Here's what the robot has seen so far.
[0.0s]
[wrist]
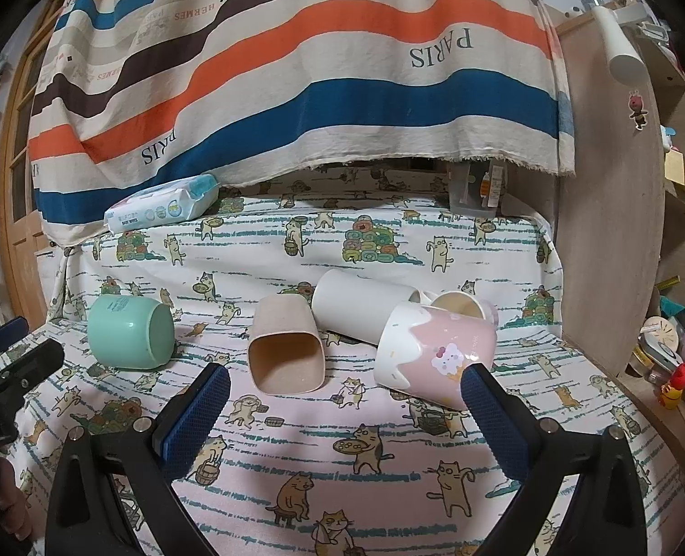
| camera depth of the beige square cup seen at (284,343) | 30.3 centimetres |
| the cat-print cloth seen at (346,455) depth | 17.9 centimetres |
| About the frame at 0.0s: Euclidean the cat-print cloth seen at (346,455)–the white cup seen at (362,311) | 16.0 centimetres |
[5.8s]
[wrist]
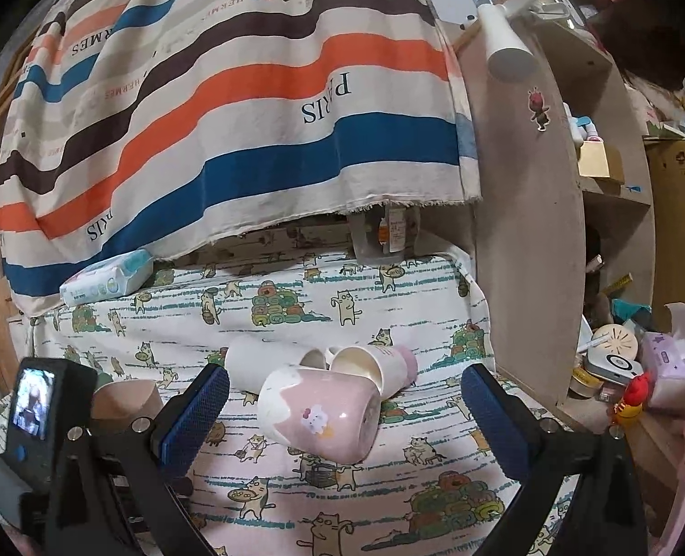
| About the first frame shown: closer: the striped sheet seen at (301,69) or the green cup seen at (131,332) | the green cup |
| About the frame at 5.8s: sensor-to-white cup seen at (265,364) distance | 30.8 centimetres |
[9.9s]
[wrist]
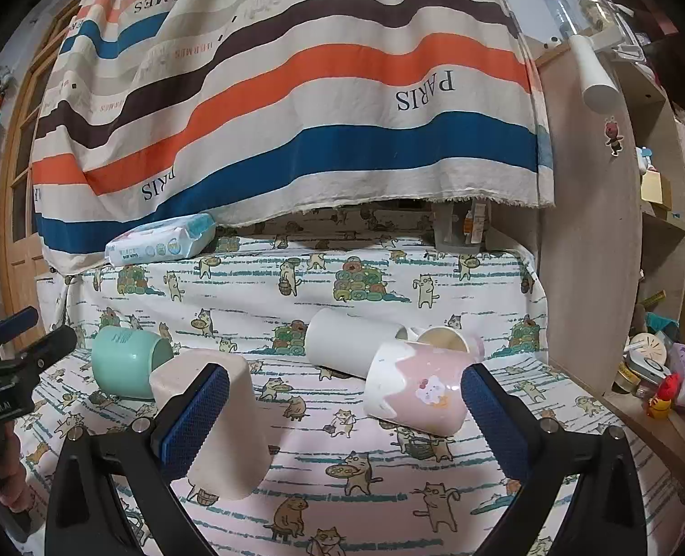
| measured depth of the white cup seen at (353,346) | 32.0 centimetres |
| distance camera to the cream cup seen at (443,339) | 31.4 centimetres |
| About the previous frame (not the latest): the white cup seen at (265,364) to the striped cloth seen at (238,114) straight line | 32.9 centimetres |
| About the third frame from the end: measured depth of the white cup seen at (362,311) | 30.6 centimetres |
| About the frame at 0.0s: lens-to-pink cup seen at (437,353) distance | 19.9 centimetres |
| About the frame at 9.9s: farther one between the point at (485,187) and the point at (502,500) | the point at (485,187) |
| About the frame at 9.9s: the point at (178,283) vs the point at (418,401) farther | the point at (178,283) |
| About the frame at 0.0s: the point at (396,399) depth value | 23.7 centimetres |
